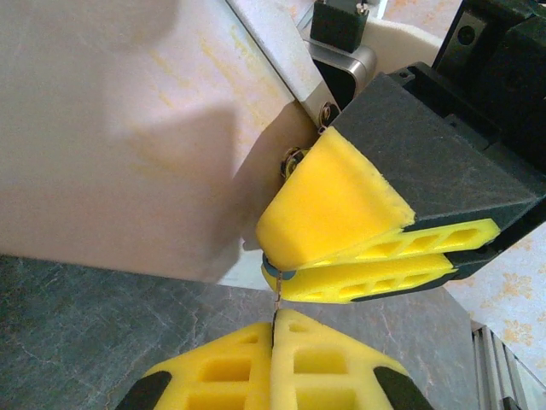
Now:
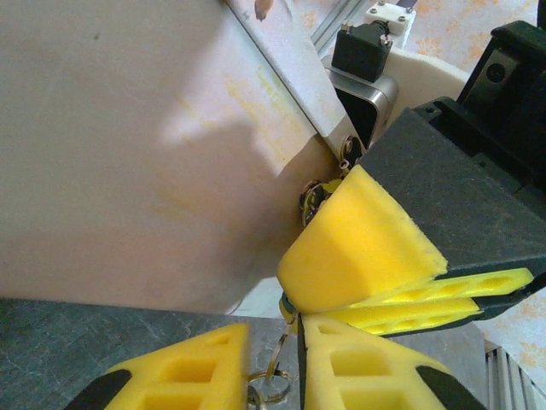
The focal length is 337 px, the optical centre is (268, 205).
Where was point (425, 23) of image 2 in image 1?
[403, 16]
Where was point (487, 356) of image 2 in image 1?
[473, 335]
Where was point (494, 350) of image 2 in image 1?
[479, 329]
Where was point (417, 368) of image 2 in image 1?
on the gripper
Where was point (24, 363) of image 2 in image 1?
[40, 352]
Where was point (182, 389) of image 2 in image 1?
on the gripper
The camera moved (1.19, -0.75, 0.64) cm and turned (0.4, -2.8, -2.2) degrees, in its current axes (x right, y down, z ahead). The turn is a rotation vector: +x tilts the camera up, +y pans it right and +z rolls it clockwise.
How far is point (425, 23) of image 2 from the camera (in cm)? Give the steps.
Same point in image 1: (403, 16)
Lens distortion: small
Corrected for the turn = (403, 16) rotated by (-0.4, 2.8, 2.2) degrees = (429, 21)
Parallax in x = 429 - 425 = 4 px, too small to triangulate
Depth by eye: about 66.5 cm
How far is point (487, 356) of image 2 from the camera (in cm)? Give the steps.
Same point in image 1: (473, 335)
Lens distortion: small
Corrected for the turn = (473, 335) rotated by (-0.4, 2.8, 2.2) degrees = (491, 350)
Parallax in y = 350 - 356 = -6 px, too small to triangulate
Depth by eye: about 60.6 cm
